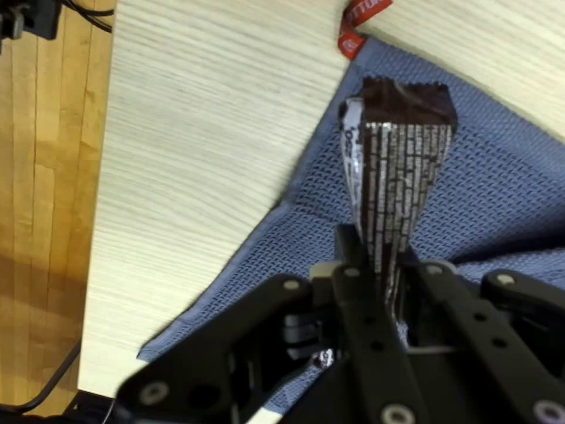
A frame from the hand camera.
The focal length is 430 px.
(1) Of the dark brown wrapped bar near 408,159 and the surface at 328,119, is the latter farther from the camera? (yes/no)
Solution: Yes
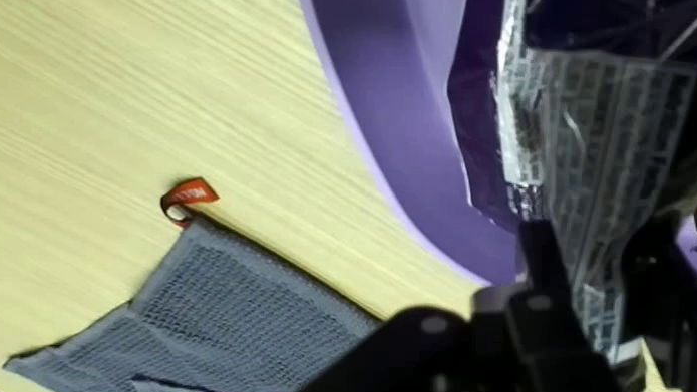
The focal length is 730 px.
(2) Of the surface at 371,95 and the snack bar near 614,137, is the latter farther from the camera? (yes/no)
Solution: No
